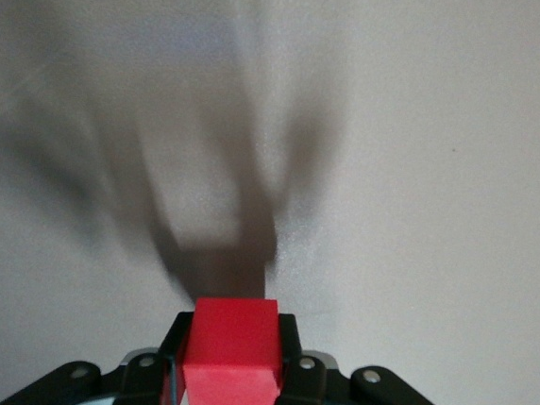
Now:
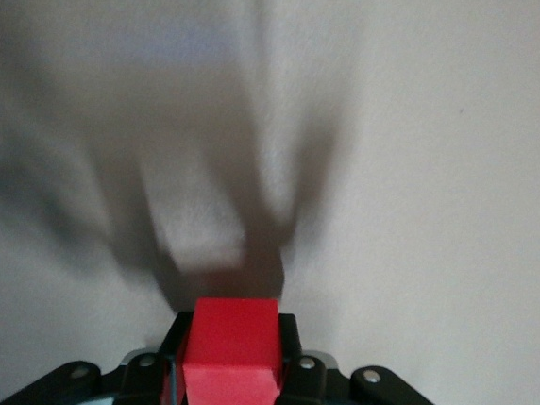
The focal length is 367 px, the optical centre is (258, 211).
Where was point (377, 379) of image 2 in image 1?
on the gripper
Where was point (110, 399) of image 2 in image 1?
on the gripper
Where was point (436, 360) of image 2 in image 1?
[444, 368]
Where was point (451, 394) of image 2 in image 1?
[460, 401]
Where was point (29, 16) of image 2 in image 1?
[103, 88]
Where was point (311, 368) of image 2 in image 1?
on the gripper
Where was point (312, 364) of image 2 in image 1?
on the gripper
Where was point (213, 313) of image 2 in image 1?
moved
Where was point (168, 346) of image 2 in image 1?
on the gripper
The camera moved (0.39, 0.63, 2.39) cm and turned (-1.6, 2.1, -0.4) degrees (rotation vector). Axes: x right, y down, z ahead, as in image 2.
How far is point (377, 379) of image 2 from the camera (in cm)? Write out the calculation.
Same point in image 1: it moves with the camera, so can't triangulate
Depth ~ 10.6 cm
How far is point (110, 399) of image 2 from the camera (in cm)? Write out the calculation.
Same point in image 1: it moves with the camera, so can't triangulate
Depth ~ 10.4 cm
